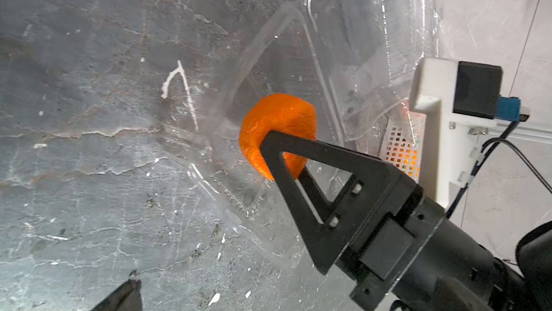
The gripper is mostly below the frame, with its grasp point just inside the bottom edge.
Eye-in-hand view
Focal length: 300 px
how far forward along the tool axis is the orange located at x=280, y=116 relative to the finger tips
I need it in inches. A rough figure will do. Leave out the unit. 4
